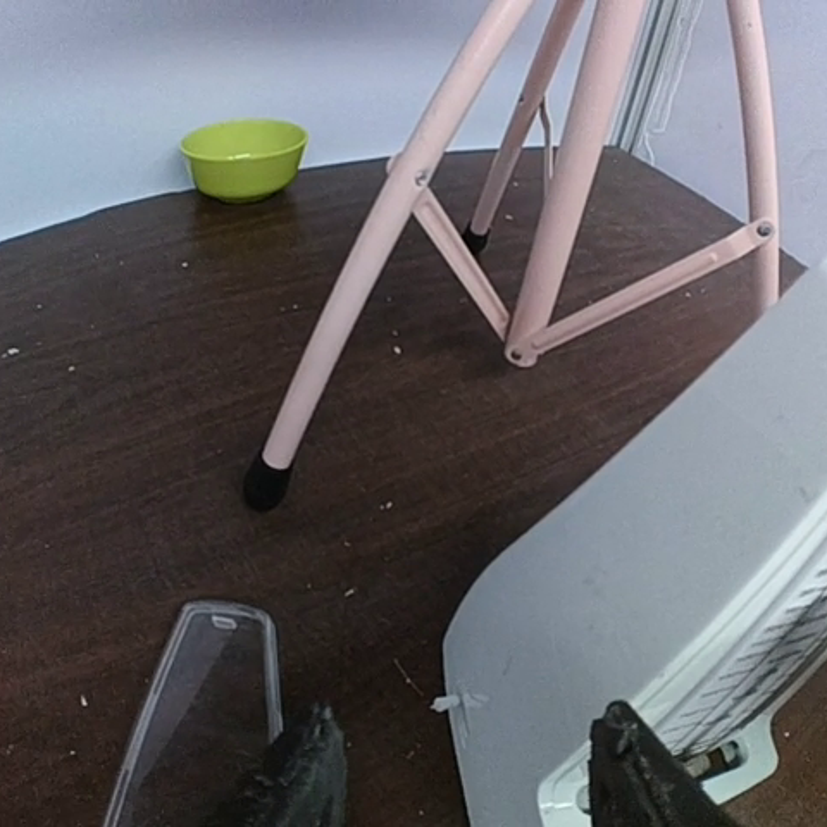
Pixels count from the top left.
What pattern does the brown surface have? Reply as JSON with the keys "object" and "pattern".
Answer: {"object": "brown surface", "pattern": "wood grain"}
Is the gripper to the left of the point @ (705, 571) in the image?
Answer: Yes.
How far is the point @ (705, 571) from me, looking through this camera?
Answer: Estimated at 8.9 centimeters.
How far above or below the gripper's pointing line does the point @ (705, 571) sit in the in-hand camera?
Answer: It's 2.9 centimeters up.
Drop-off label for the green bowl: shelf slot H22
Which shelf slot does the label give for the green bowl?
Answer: Shelf slot H22
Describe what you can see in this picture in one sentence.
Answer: A dark brown wood-grain surface holds a green bowl, a pink folding-legged stand with black feet, a clear plastic item and a large pale grey object, with dark gripper tips at the bottom edge.
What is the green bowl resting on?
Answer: It is on the dark brown wood-grain surface.
